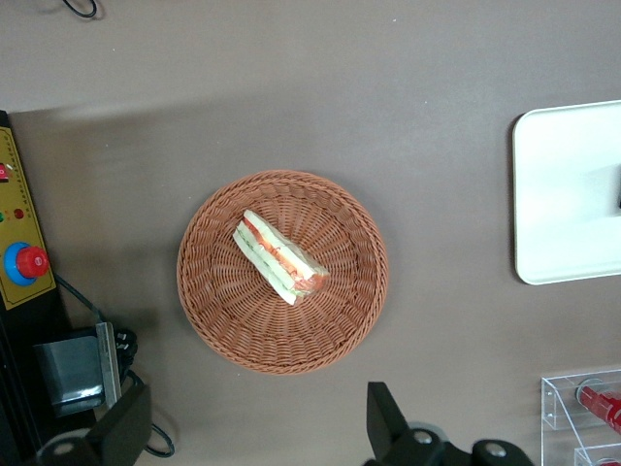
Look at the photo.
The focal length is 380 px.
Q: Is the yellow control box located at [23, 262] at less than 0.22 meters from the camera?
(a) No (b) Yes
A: (a) No
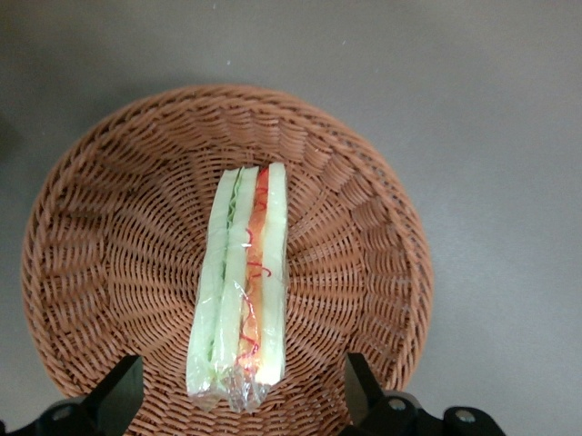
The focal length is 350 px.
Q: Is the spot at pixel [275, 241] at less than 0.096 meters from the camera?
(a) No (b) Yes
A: (a) No
